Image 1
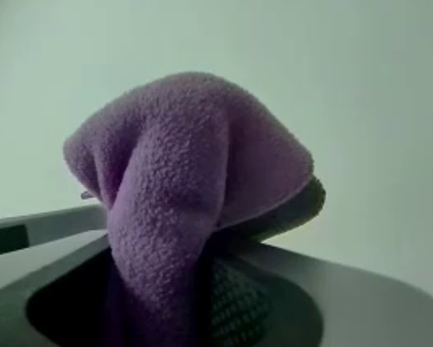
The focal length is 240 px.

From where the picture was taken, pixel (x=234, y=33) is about 55.4 cm away.
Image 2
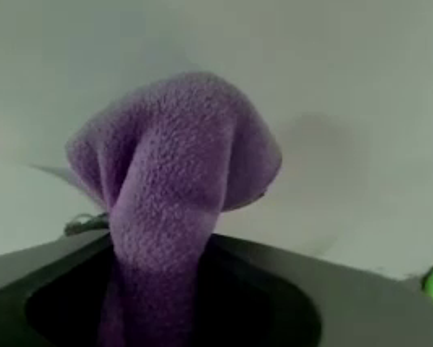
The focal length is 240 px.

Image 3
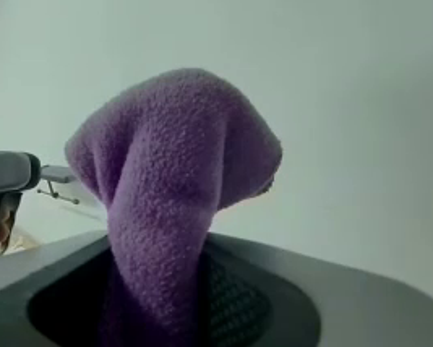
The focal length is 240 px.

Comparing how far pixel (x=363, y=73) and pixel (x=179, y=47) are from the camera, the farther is pixel (x=179, y=47).
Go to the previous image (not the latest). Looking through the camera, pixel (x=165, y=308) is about 8.4 cm away.
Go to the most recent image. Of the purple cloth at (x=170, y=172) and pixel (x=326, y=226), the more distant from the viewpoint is pixel (x=326, y=226).
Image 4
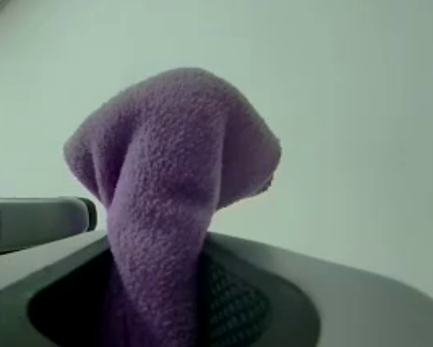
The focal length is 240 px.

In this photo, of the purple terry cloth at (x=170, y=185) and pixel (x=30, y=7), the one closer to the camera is the purple terry cloth at (x=170, y=185).
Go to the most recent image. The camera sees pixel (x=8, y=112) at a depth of 116.0 cm.
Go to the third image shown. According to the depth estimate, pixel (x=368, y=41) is 28.1 cm from the camera.
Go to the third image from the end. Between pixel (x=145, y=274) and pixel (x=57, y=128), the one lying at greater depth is pixel (x=57, y=128).
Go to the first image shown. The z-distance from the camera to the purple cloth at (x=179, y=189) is 7.7 cm.
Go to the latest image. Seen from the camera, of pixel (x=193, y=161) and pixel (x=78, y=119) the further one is pixel (x=78, y=119).
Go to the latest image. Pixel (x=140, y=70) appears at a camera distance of 74.7 cm.
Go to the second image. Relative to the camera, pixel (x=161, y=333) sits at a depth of 8.5 cm.
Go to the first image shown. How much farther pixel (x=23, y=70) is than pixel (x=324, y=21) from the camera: 29.4 cm.
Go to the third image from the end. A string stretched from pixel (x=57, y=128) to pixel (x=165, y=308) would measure 10.7 cm.
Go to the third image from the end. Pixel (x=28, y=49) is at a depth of 8.3 cm.
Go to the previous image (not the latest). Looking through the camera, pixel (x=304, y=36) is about 31.3 cm away.
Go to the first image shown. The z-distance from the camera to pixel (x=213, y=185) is 8.3 cm.
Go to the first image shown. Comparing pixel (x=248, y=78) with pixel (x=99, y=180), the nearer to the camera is pixel (x=99, y=180).
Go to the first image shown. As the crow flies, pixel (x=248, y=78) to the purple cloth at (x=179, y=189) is 56.6 cm.
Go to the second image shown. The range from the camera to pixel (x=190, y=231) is 8.3 cm.
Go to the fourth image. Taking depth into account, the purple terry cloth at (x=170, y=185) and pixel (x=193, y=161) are 1.0 cm apart.
